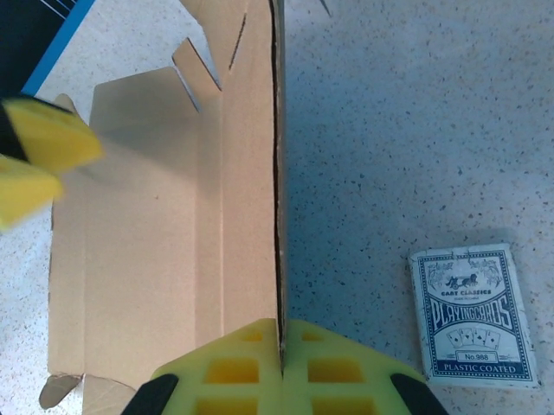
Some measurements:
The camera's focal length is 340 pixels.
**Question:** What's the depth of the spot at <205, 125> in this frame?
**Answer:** 29.4 centimeters

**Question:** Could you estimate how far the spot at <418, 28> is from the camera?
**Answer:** 31.9 centimeters

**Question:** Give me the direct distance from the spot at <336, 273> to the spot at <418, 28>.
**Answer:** 24.3 centimeters

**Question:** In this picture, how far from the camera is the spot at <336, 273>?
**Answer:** 28.7 centimeters

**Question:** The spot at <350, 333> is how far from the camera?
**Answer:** 26.9 centimeters

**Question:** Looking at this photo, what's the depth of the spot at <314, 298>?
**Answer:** 28.9 centimeters

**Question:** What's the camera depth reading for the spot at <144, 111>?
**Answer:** 31.8 centimeters

